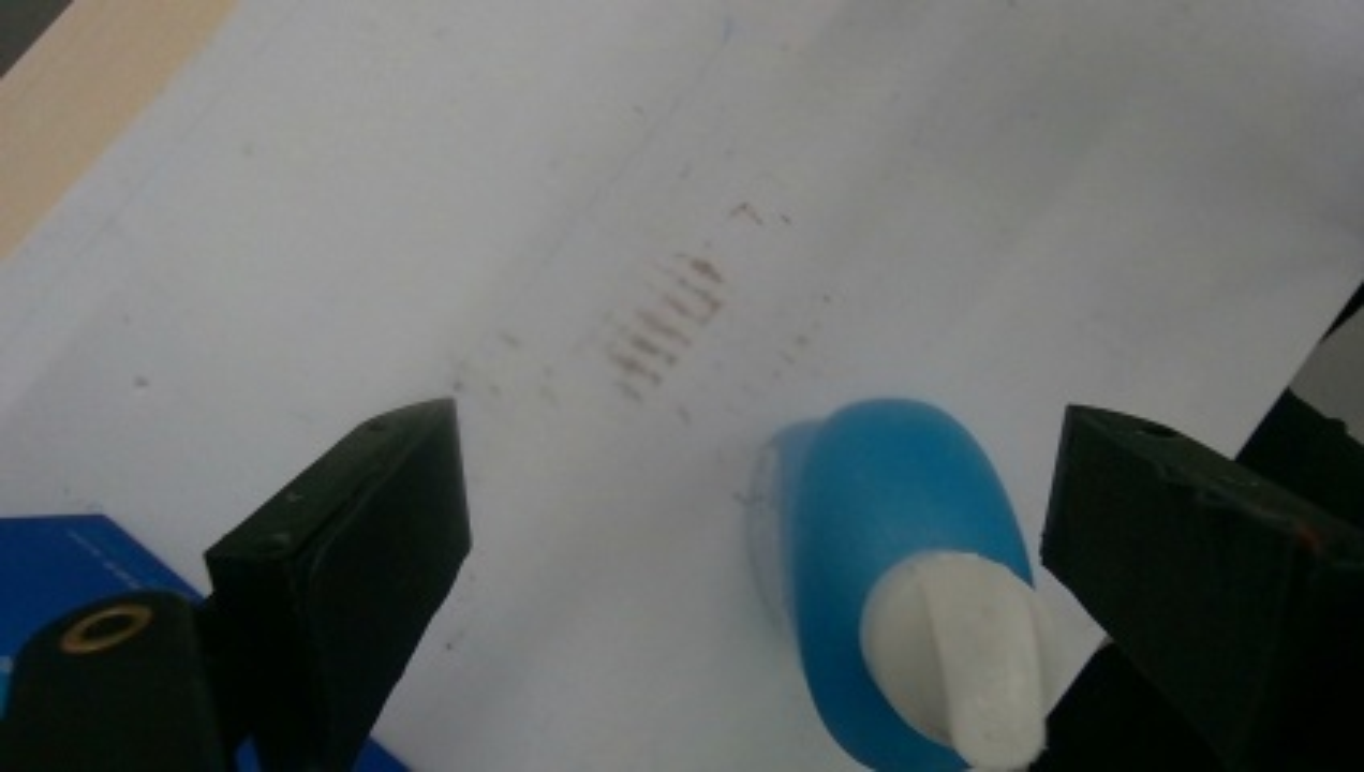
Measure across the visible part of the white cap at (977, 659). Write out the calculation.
True span ≈ 3.0 cm
Opposite edges: (866, 659), (1047, 659)
Apparent span = 1047 - 866 = 181 px
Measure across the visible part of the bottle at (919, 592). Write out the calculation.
True span ≈ 5.0 cm
Opposite edges: (797, 639), (1023, 554)
Apparent span = sqrt((1023 - 797)^2 + (639 - 554)^2) = 241 px
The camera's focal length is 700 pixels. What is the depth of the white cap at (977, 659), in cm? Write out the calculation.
Distance from the camera = focal length * true span / apparent span = 700 * 3.0 / 181 = 11.6 cm
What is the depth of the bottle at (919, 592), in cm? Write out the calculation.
Distance from the camera = focal length * true span / apparent span = 700 * 5.0 / 241 = 14.5 cm
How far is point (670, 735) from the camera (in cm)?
30.3
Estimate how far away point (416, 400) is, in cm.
31.9
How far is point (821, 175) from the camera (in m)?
0.326
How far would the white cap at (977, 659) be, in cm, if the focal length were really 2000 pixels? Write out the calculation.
Distance from the camera = focal length * true span / apparent span = 2000 * 3.0 / 181 = 33.1 cm
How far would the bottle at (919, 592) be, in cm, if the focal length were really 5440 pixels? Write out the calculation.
Distance from the camera = focal length * true span / apparent span = 5440 * 5.0 / 241 = 112.9 cm
